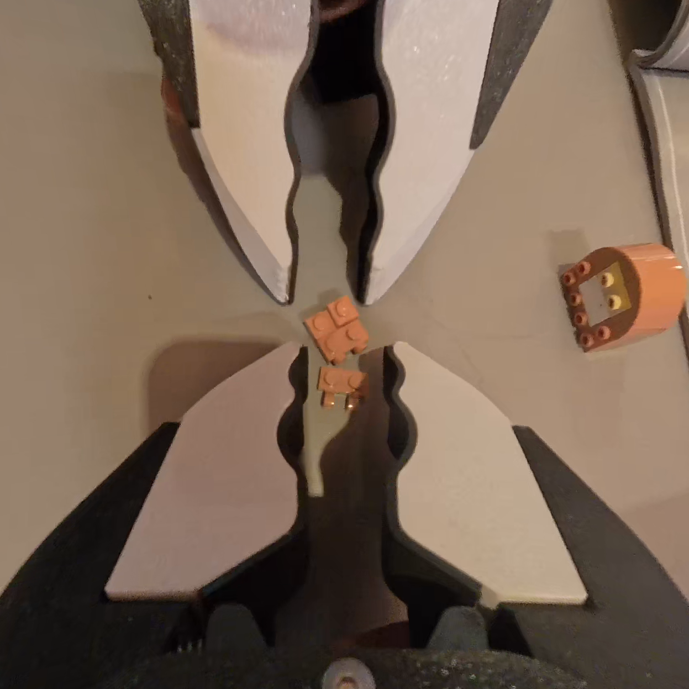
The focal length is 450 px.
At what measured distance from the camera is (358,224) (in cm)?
16.8

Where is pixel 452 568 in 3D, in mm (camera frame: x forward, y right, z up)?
(63, 16, -34)

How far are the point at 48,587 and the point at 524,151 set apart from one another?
20.4 cm

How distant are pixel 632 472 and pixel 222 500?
0.478 feet

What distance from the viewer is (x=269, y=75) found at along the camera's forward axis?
112 mm

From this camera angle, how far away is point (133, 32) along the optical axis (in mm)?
179

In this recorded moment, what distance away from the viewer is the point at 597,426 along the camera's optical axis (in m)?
0.156

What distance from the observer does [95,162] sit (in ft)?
0.528

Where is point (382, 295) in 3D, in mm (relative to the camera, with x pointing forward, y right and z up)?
(160, 13, 16)

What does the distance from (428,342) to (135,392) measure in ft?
0.322

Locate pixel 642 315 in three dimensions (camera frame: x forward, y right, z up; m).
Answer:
(0.140, 0.094, 0.008)

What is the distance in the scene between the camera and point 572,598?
6.0 centimetres

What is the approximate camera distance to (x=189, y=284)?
0.500 ft

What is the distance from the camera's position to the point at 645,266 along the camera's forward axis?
14.0 centimetres

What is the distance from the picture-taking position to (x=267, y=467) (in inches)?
3.22

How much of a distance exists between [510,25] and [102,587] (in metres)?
0.139

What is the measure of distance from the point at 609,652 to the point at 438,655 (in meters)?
0.023
